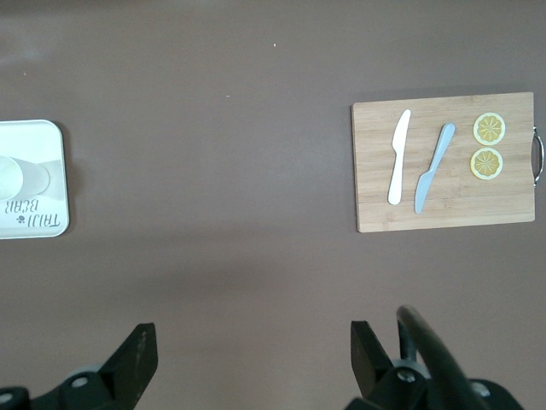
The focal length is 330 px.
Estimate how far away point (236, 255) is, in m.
0.632
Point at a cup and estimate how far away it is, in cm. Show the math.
Pixel: (23, 178)
Opposite edges: (24, 161), (24, 198)
Size in pixels = 198 - 161 = 37 px
True size: about 6.6 cm
Distance = focal length * true size / size in pixels = 330 * 6.6 / 37 = 58.9 cm
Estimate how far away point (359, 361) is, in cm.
13.3
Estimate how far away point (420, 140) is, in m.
0.600
